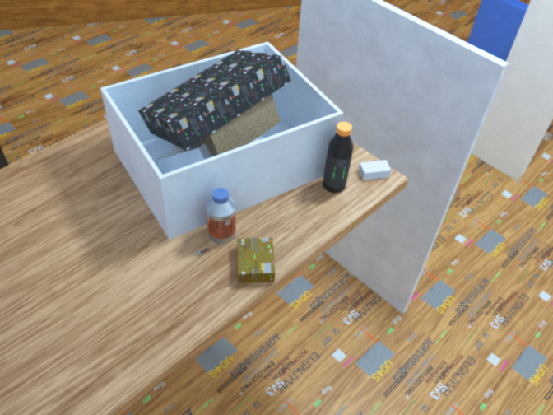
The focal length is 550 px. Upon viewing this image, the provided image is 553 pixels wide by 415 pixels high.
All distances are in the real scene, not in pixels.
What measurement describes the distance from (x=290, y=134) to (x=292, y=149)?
43mm

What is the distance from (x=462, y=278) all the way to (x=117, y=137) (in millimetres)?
1524

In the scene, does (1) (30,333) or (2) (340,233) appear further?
(2) (340,233)

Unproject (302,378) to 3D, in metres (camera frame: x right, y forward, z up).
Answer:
(0.087, 1.865, -0.575)

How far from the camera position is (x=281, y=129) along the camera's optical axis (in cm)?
134.6

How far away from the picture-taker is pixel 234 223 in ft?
3.563

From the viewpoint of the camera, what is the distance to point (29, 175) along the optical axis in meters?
1.203

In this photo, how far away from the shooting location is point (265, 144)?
1.068 metres

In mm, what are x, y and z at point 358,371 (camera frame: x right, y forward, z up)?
(280, 1890, -562)

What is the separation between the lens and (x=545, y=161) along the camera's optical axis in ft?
8.780

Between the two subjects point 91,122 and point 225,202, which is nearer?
point 225,202

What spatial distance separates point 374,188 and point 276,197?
221 mm

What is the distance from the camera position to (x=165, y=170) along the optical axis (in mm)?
1146

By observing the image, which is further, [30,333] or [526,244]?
[526,244]

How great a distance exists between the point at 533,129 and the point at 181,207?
6.154ft

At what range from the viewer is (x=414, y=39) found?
140.7cm

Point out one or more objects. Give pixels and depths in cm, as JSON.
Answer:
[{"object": "box", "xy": [215, 97], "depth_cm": 103.4}, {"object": "bottle", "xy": [221, 216], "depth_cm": 104.4}]

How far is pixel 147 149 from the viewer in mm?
1274
